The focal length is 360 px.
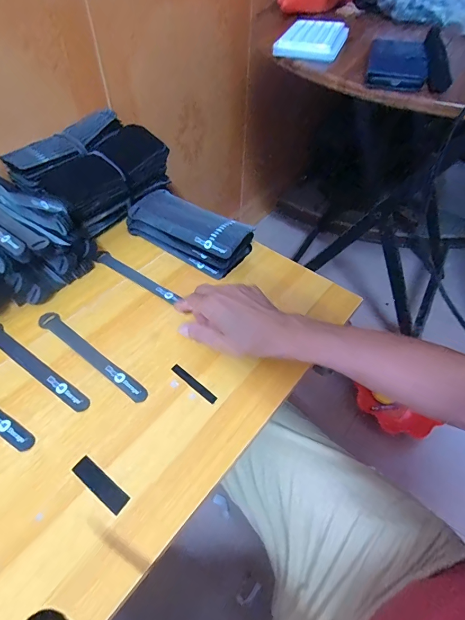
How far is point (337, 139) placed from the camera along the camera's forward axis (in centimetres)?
101.3

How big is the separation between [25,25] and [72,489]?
0.651 metres

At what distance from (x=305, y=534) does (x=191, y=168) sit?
1077mm

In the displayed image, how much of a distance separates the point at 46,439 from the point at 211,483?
18.7 cm

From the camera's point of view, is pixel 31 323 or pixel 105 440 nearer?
pixel 105 440

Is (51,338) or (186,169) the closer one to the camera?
(51,338)

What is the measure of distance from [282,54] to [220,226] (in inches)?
11.01

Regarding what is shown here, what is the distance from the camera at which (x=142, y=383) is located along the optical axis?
0.443 metres

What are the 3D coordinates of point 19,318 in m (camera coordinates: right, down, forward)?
(-0.296, 0.011, 0.501)

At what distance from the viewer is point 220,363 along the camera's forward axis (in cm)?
45.4

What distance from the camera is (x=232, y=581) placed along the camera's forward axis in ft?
2.354

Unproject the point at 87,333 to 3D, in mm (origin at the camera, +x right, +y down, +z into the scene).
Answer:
(-197, 31, 488)

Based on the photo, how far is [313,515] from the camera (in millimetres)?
419

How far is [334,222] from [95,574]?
1298mm

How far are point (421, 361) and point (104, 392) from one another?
0.360 metres

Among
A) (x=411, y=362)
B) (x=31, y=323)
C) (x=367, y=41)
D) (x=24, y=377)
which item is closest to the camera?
(x=411, y=362)

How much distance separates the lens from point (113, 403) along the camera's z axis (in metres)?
0.425

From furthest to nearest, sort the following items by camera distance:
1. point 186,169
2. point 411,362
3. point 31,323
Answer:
point 186,169
point 31,323
point 411,362

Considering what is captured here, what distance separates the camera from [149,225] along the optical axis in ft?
1.928

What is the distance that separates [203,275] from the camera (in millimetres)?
565

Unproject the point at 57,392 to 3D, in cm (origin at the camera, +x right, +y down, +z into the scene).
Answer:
(-20.8, 9.9, 43.0)

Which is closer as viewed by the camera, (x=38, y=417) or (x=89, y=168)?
(x=38, y=417)

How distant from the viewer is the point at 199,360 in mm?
462
